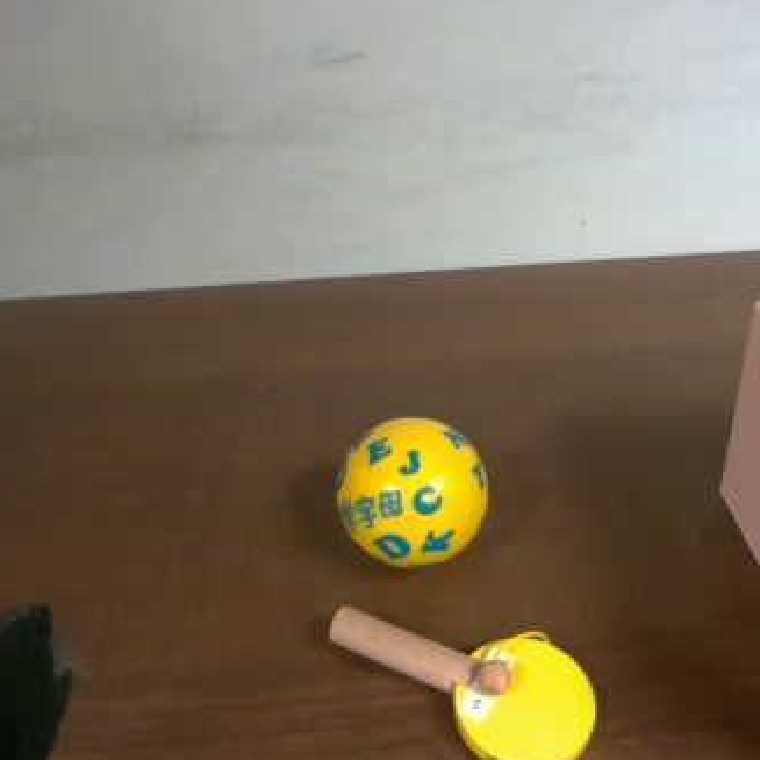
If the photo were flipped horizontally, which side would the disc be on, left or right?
left

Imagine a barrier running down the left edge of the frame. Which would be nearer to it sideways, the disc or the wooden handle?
the wooden handle

